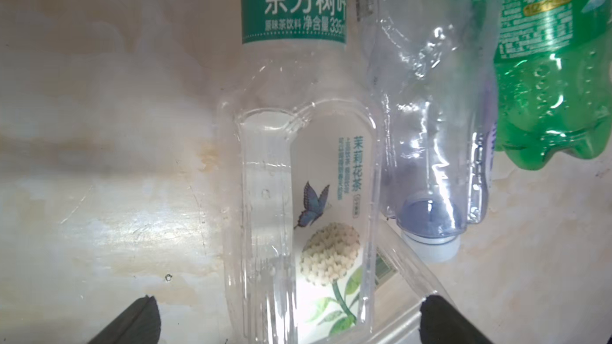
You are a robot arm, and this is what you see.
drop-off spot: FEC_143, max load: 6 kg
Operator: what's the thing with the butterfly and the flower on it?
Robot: a clear plastic drink bottle
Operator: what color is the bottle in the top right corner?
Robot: it's green.
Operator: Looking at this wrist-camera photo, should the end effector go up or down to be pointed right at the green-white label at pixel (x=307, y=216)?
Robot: Up
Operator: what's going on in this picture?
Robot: a few empty plastic bottles are lying close together on a pale, shiny surface, with dark gripper tips at the bottom edge.
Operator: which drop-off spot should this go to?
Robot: it should go to FEC_143.
